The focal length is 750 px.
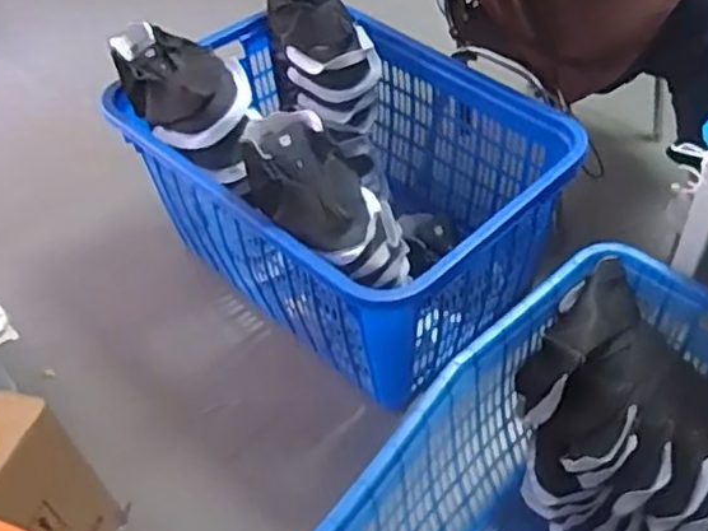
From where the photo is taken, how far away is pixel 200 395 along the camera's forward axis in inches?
63.15

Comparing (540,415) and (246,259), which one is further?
(246,259)

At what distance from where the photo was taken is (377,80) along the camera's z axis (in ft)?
5.55

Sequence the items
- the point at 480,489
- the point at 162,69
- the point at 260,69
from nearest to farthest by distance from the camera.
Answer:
the point at 480,489 < the point at 162,69 < the point at 260,69

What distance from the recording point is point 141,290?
181.3 centimetres

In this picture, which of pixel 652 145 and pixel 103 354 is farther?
pixel 652 145

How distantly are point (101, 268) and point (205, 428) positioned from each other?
53.9 cm

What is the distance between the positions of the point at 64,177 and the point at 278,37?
716 mm

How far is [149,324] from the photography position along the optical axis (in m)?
1.75

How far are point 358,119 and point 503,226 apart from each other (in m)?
0.59

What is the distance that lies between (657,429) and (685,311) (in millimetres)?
199

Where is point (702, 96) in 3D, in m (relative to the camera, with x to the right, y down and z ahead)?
(0.640, -0.312, 1.309)

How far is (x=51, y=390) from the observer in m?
1.70

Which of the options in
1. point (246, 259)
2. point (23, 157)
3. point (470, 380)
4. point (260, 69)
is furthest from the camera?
point (23, 157)

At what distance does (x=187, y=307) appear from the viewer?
1738 mm

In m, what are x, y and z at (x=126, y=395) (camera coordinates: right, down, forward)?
(-0.472, 0.275, 1.672)

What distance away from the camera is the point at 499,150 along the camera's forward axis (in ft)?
5.24

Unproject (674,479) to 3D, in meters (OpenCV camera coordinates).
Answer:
(0.474, 0.317, 1.063)

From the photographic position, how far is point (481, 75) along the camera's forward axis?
154.5 centimetres

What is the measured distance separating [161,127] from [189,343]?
1.574ft

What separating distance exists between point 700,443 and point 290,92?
113.3cm

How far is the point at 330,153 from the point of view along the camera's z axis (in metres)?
1.27
